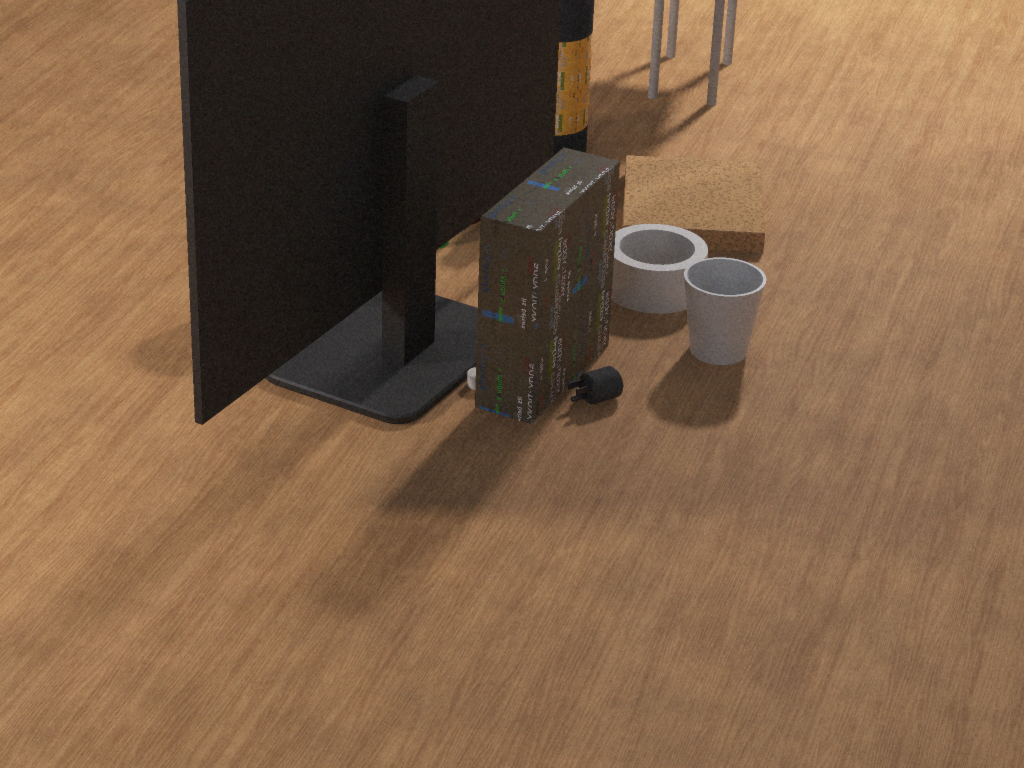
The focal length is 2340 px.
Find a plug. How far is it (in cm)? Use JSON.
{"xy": [598, 385], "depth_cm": 215.5}
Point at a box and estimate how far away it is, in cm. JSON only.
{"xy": [545, 283], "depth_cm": 208.0}
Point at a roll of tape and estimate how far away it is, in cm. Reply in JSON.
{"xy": [654, 267], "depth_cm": 230.6}
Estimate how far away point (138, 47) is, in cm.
285.5
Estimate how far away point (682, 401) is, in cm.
218.2
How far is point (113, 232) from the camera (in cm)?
243.5
